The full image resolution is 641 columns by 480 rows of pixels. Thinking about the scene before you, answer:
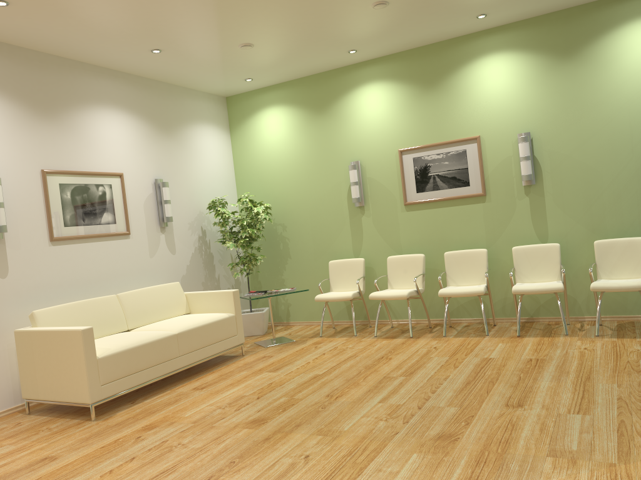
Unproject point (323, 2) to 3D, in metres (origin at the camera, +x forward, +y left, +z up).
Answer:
(5.01, -0.03, 2.15)

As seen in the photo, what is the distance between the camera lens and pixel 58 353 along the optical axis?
178 inches

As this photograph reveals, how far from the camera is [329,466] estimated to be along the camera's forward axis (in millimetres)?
3097

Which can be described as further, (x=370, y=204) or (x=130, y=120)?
(x=370, y=204)

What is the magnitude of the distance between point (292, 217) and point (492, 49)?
328cm

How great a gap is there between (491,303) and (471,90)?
8.05 feet

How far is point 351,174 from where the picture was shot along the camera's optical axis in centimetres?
704

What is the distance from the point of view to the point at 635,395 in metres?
3.67

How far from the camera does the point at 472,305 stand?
6583 millimetres

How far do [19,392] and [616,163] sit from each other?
6.22 metres

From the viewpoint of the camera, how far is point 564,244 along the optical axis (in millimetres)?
6066

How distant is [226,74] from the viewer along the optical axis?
6920mm

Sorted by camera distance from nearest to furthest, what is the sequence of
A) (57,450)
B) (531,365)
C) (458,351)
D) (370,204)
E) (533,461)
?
(533,461) → (57,450) → (531,365) → (458,351) → (370,204)

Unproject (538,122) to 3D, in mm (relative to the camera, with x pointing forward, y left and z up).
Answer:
(6095, -2395, 1296)

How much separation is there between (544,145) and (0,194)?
5428 millimetres

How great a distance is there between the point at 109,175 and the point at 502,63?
453cm

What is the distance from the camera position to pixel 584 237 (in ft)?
19.6

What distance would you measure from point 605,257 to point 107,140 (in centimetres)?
542

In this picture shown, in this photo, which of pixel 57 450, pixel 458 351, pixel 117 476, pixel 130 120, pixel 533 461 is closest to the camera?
pixel 533 461

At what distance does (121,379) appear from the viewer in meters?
4.67

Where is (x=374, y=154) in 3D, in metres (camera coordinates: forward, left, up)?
(7.03, -0.69, 1.08)

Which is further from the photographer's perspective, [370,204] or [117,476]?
[370,204]

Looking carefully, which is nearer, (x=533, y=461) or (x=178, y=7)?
(x=533, y=461)
